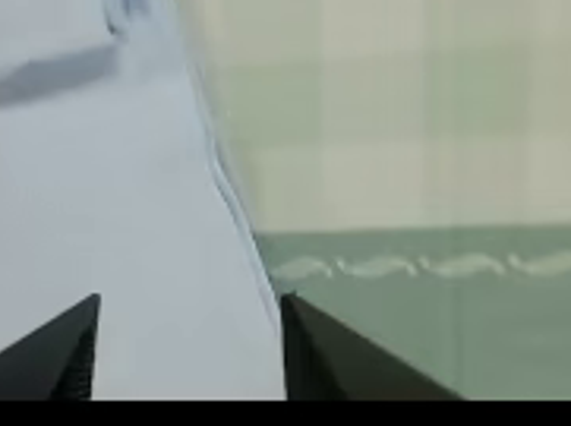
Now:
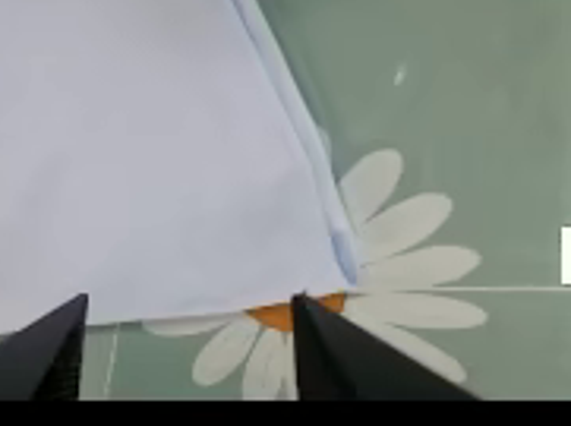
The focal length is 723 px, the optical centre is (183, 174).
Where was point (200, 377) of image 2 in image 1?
out of view
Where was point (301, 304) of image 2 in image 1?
on the gripper
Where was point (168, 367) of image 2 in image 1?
out of view
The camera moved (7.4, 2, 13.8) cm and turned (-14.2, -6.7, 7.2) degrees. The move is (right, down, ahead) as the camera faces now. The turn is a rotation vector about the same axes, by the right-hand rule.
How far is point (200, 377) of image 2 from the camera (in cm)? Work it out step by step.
In image 1: out of view, so can't triangulate
Depth ≈ 30.0 cm
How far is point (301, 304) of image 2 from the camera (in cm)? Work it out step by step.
In image 1: it moves with the camera, so can't triangulate
Depth ≈ 18.8 cm
